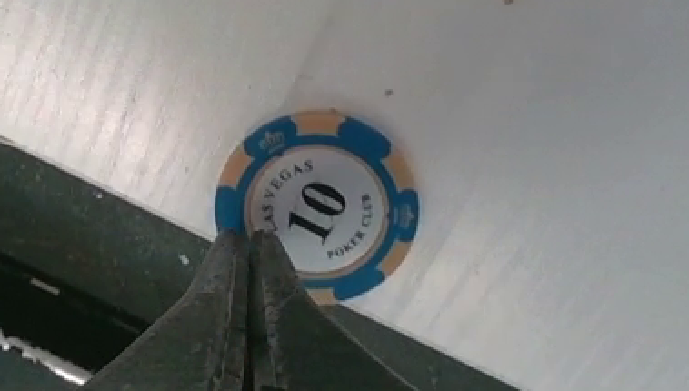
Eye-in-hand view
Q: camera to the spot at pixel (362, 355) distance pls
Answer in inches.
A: Somewhere near 3.5 in.
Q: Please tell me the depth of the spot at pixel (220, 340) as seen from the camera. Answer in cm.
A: Approximately 9.1 cm.
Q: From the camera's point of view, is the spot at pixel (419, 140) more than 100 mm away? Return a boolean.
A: true
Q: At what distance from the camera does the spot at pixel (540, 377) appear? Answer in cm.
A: It's 17.3 cm away.
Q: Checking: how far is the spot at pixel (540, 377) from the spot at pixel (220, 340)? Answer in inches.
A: approx 4.0 in
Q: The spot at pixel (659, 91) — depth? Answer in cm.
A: 15.1 cm from the camera.
